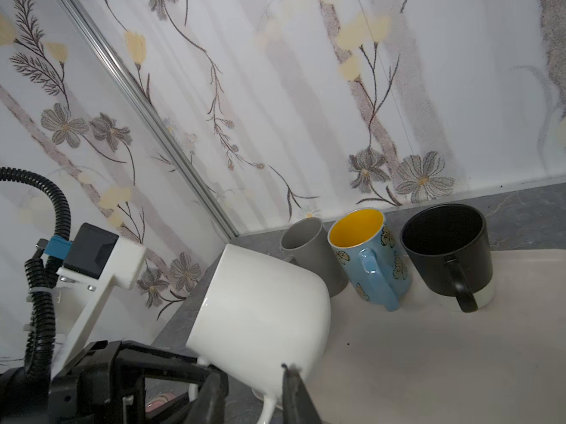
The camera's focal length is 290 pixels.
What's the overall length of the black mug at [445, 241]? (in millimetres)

Approximately 106 mm

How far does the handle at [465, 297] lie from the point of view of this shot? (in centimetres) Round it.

Approximately 30 cm

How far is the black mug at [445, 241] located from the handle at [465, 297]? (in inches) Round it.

Approximately 4 in

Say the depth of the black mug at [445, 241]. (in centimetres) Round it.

Approximately 38 cm

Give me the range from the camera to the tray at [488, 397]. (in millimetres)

Approximately 286 mm

